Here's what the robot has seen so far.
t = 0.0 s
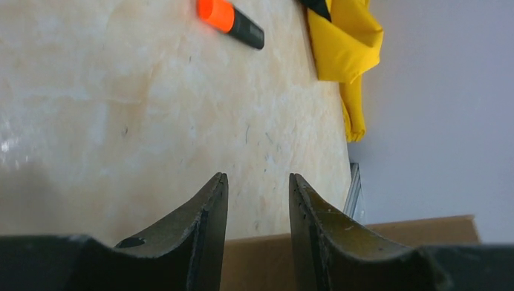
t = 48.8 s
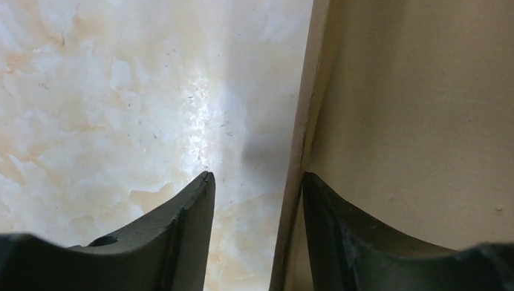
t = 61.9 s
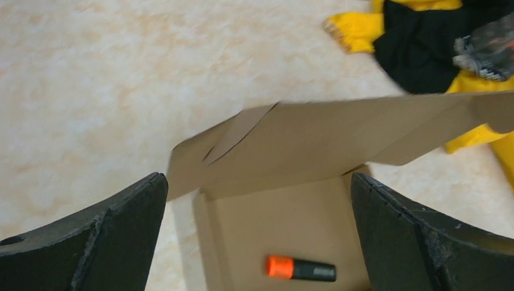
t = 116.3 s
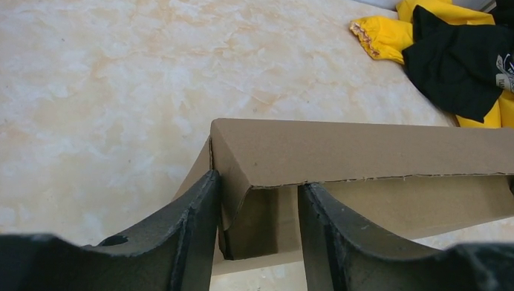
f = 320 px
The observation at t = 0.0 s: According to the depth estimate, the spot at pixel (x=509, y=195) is 76 centimetres from the camera.
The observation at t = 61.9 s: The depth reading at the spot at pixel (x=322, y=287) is 46 centimetres.
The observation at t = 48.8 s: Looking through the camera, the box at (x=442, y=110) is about 14 centimetres away.
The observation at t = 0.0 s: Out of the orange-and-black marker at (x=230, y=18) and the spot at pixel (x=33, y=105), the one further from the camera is the orange-and-black marker at (x=230, y=18).
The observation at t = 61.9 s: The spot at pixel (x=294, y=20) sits 62 centimetres from the camera.
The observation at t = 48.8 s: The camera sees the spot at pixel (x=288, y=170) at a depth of 16 centimetres.
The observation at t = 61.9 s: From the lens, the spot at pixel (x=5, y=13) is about 44 centimetres away.
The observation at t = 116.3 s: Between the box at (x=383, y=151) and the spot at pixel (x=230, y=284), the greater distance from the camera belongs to the spot at pixel (x=230, y=284).
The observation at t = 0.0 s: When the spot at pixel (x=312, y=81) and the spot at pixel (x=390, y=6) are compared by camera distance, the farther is the spot at pixel (x=390, y=6).
